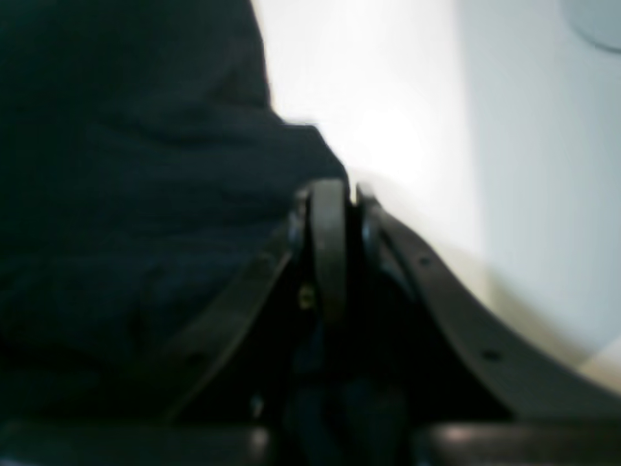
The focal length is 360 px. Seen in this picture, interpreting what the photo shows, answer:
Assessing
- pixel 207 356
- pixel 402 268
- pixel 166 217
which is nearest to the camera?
pixel 207 356

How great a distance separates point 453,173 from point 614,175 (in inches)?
3.48

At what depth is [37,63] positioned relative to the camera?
0.565 feet

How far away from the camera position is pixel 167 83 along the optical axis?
0.561 feet

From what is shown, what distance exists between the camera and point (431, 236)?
157 millimetres

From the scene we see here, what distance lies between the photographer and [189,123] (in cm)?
16.4

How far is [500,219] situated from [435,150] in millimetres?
45

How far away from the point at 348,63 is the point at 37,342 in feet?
0.573

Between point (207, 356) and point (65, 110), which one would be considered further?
point (65, 110)

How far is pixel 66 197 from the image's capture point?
15.6 centimetres

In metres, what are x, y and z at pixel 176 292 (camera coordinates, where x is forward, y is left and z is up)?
(0.134, 0.048, -0.021)

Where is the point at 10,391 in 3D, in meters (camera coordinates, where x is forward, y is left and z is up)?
(0.130, 0.101, -0.054)

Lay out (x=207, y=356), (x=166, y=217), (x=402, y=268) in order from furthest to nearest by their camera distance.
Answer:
(x=166, y=217), (x=402, y=268), (x=207, y=356)

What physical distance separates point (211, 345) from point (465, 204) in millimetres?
137

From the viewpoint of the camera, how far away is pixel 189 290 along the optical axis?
0.442 ft

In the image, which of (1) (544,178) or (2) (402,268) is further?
(1) (544,178)

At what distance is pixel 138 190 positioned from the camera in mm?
156

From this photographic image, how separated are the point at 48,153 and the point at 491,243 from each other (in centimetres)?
19.8

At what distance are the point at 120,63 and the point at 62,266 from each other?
0.313 feet

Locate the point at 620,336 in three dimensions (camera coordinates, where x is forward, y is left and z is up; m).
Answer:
(0.147, -0.142, -0.048)

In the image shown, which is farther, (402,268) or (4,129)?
(4,129)

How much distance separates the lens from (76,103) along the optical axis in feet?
0.552

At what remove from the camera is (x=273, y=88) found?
0.569 feet
